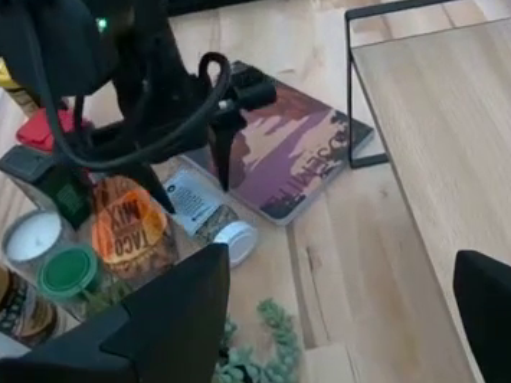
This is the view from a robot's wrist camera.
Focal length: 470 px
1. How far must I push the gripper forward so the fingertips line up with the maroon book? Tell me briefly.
Close to 39.7 cm.
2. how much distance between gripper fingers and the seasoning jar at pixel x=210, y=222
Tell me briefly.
About 34.4 cm from the seasoning jar at pixel x=210, y=222.
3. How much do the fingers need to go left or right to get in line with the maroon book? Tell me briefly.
2.3 cm to the left or so.
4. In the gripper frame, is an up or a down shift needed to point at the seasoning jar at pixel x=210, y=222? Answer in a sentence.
In gripper coordinates, the vertical direction toward the seasoning jar at pixel x=210, y=222 is down.
